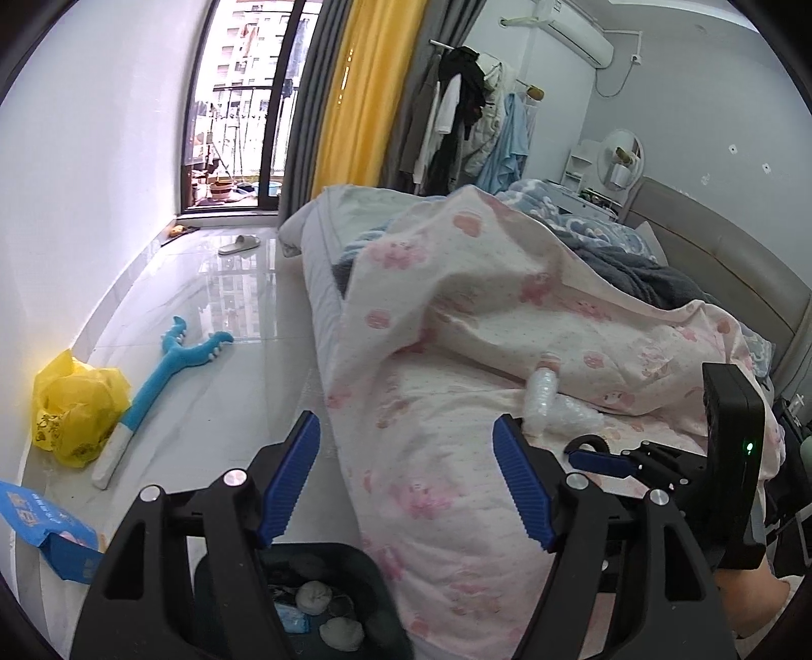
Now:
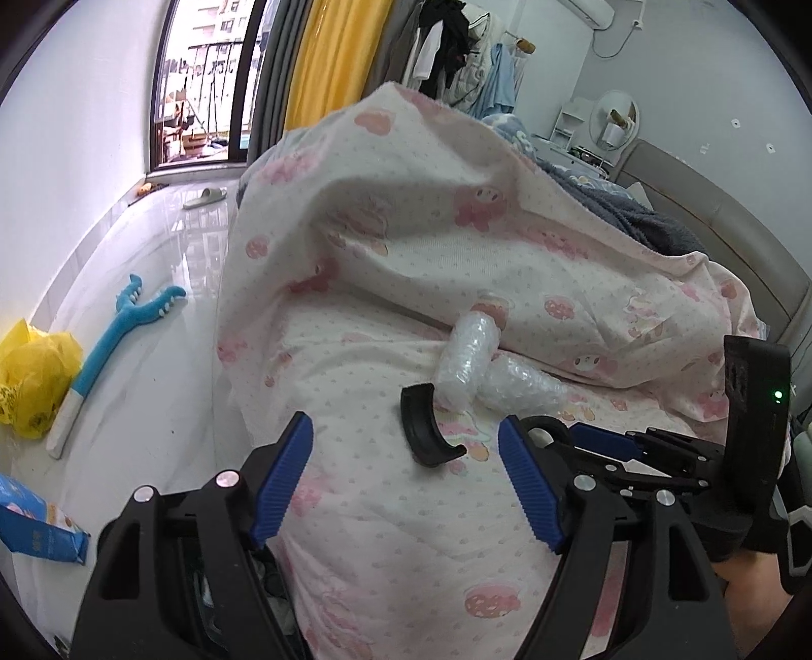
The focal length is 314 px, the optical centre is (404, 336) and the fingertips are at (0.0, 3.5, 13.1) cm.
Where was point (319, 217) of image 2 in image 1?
[432, 300]
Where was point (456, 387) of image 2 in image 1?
[538, 419]
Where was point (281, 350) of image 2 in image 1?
[398, 399]
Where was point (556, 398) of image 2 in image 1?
[597, 423]
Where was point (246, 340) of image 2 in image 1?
[351, 391]
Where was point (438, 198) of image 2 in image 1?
[512, 285]
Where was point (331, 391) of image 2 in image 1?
[451, 427]
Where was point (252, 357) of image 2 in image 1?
[354, 404]
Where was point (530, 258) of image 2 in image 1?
[572, 325]
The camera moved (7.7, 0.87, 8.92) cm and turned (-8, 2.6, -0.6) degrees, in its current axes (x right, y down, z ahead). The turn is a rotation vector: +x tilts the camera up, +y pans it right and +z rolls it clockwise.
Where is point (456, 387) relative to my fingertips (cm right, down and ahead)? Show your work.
Match in image 1: (538, 419)
Lens distortion: too large to triangulate
Estimated depth: about 18.0 cm
Right of the camera = (x - centre x) * depth / focal length = (456 - 404) * 18.0 / 314 = 3.0 cm
Down from the camera = (y - centre y) * depth / focal length = (387 - 336) * 18.0 / 314 = 2.9 cm
Offset = (right, down, depth) - fingertips = (3.0, 2.9, 18.0) - (0.0, 3.5, 13.1) = (3.0, -0.6, 4.9) cm
If I closed now, would that point be between the fingertips? no
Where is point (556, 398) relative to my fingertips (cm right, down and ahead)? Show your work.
Match in image 1: (597, 423)
Lens distortion: too large to triangulate
Estimated depth: about 19.4 cm
Right of the camera: about 10.5 cm
Down from the camera: about 4.3 cm
Offset = (right, down, depth) - fingertips = (10.5, 4.3, 19.4) - (0.0, 3.5, 13.1) = (10.5, 0.8, 6.3) cm
If I closed now, would that point be between the fingertips? no
